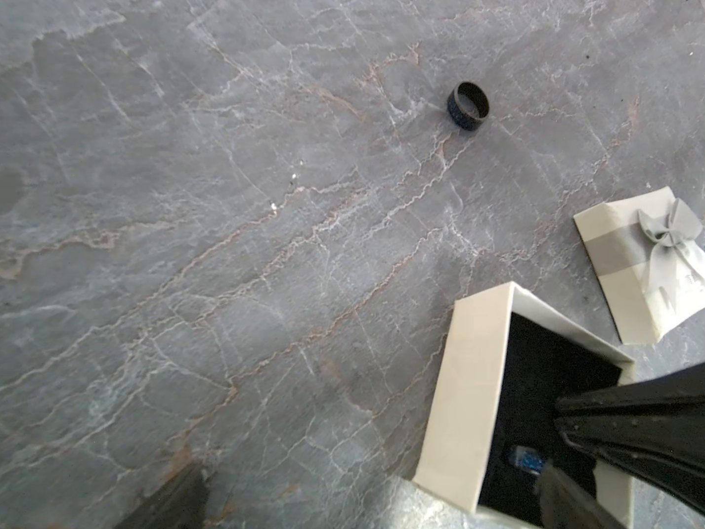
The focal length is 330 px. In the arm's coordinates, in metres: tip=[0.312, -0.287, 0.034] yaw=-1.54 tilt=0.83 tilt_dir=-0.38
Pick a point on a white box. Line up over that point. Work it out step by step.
White box: pixel (450, 470)
Where the gripper would land: (345, 465)
Gap right in the picture ≈ 0.028 m
Gap up in the picture ≈ 0.000 m
Picture right, in the arm's axes = (cos(yaw), sin(yaw)) = (cos(-1.54), sin(-1.54)) = (0.031, -1.000)
Picture up, in the arm's axes = (-sin(yaw), cos(yaw)) = (1.000, 0.031)
Move = gap right × picture right + gap up × picture up = 0.028 × (0.031, -1.000) + 0.000 × (1.000, 0.031) = (0.001, -0.028) m
New position = tip + move = (0.312, -0.287) + (0.001, -0.028) = (0.313, -0.315) m
Distance to move = √(0.001² + (-0.028)²) = 0.028 m
Lined up before the move (within 0.02 m)? 0.028 ≥ 0.02, so no
